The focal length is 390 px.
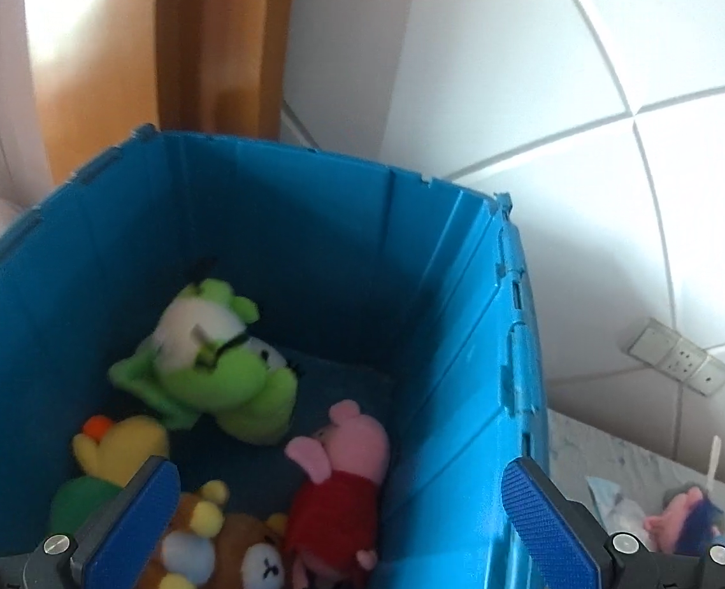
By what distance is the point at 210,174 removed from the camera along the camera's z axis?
411 mm

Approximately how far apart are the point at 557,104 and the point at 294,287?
40.6 cm

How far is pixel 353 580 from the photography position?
279 millimetres

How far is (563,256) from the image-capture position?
519 millimetres

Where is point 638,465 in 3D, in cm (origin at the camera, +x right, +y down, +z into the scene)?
(48.2, 27.2, 50.7)

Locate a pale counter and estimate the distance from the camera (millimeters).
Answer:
(591, 453), 515 millimeters

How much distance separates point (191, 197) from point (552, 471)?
60.7cm

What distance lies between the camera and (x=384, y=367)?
54.2 centimetres

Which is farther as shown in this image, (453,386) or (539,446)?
(453,386)

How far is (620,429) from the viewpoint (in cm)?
66.5

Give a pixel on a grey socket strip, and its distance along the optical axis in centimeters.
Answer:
(678,356), 51.7 centimeters

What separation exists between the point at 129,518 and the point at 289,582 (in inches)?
11.17

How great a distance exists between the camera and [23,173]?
0.786 metres

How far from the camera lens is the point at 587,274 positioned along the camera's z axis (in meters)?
0.521

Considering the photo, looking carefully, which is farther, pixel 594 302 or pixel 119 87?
pixel 594 302

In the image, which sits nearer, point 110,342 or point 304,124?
point 110,342

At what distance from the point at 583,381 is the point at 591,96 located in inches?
19.31

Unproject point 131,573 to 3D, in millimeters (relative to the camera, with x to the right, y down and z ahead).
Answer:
(-54, 64, 63)

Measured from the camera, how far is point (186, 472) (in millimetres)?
398
